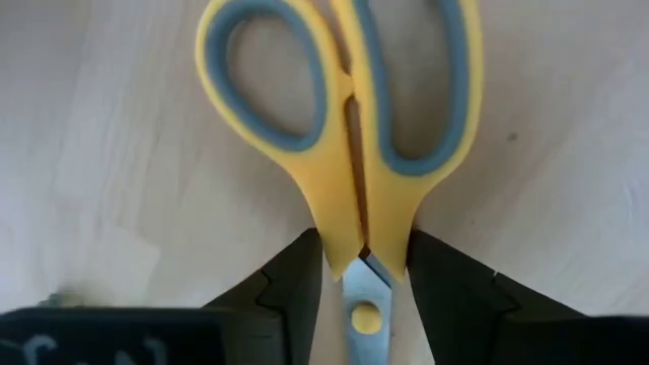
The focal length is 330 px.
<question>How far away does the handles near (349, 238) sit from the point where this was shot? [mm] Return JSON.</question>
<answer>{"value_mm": 95}</answer>
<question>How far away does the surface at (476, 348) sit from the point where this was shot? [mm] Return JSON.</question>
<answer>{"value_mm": 62}</answer>
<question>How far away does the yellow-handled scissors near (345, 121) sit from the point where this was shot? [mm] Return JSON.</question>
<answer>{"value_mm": 86}</answer>
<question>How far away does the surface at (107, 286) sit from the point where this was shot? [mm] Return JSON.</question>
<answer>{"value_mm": 118}</answer>
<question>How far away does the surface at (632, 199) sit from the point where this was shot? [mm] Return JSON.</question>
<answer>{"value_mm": 81}</answer>
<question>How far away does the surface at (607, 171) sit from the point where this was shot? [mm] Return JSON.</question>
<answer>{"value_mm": 80}</answer>
